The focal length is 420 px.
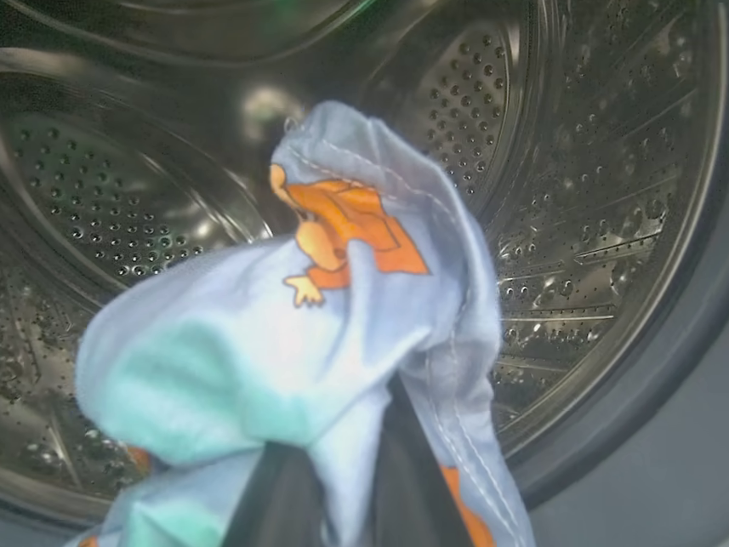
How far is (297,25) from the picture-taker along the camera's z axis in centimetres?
27.3

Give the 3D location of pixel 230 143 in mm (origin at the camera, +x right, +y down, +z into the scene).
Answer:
(-101, -98, 314)

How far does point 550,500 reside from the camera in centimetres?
19.1

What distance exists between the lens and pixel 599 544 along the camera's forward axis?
0.533 ft

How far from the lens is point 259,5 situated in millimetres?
256

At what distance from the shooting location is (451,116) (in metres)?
0.344

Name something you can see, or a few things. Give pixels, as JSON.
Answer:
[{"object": "light blue garment", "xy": [326, 316]}, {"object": "steel drum", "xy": [112, 206]}]

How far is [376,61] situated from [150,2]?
0.151 m

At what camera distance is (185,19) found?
25.0cm

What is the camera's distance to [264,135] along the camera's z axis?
317mm

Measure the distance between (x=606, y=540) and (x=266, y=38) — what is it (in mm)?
321

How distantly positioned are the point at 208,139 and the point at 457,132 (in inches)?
7.74

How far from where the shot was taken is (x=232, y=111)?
0.985ft

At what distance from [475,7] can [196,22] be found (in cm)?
19.0

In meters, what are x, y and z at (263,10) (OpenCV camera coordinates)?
(-0.064, -0.165, 0.259)
